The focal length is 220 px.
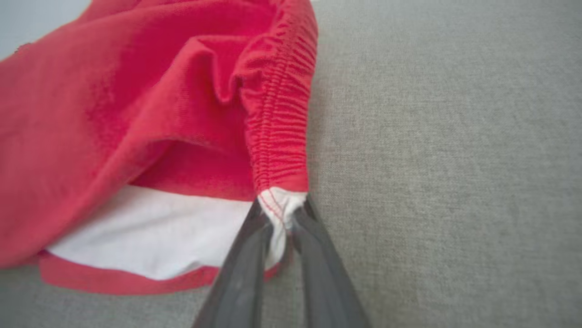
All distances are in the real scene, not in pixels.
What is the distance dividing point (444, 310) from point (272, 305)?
63 mm

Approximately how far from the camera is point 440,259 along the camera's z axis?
84 mm

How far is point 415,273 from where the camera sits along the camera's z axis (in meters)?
0.084

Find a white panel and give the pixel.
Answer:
(154, 228)

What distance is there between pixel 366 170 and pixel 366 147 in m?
0.014

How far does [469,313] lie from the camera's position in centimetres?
7.4

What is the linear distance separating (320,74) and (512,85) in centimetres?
10.9

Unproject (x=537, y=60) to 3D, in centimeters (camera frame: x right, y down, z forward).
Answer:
(14.4, -7.1, 12.2)

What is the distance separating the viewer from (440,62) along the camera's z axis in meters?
0.136

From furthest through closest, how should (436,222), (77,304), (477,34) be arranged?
(477,34), (77,304), (436,222)

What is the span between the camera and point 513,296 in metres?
0.073

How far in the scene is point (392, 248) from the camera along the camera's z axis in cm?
9.0

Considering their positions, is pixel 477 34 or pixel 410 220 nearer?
pixel 410 220

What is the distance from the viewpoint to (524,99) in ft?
0.359

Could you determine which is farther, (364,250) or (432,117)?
(432,117)

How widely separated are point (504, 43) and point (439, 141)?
100 millimetres

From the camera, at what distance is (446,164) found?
0.101 meters

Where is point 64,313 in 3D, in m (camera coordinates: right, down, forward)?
(-0.122, 0.070, 0.111)
